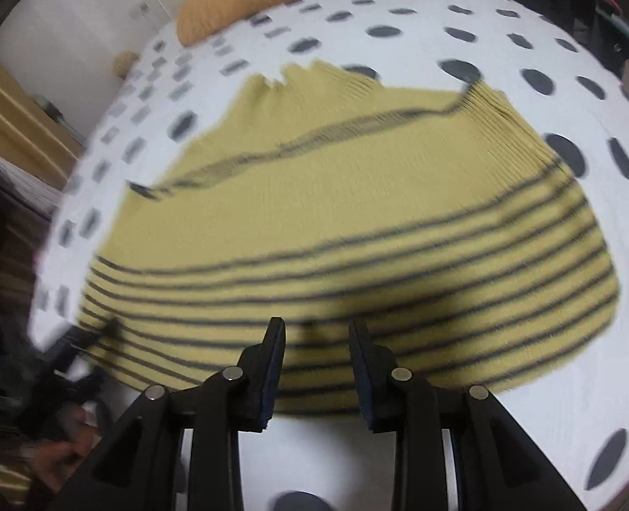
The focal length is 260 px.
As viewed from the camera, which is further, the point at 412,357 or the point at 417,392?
the point at 412,357

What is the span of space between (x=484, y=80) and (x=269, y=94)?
29.8 centimetres

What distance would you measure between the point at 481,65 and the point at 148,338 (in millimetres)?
553

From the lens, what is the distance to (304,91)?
29.0 centimetres

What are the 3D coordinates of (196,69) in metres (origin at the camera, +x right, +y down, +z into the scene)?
(-0.295, -0.463, 0.483)

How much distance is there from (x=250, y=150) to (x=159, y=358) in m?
0.25

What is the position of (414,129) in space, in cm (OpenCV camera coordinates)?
(8.9, -11.4, 20.4)

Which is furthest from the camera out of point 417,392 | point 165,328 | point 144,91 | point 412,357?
point 144,91

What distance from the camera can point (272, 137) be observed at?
27.3 cm

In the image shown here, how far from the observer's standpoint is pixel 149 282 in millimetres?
249

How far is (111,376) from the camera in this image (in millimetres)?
230

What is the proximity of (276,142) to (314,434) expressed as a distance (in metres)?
0.28

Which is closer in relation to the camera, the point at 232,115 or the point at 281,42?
the point at 232,115

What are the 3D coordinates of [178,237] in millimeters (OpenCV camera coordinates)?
(-148, -20, 257)

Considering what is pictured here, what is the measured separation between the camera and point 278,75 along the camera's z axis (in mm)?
344

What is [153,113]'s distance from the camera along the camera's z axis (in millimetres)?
465

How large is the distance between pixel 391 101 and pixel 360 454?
0.32 metres

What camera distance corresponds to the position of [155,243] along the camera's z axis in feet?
0.88

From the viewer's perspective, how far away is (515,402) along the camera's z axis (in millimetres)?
125

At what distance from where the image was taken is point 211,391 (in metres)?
0.06

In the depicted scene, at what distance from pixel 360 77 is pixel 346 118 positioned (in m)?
0.09

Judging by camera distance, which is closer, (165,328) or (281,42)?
(165,328)

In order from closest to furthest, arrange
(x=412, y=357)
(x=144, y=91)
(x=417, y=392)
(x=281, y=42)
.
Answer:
(x=417, y=392) < (x=412, y=357) < (x=281, y=42) < (x=144, y=91)
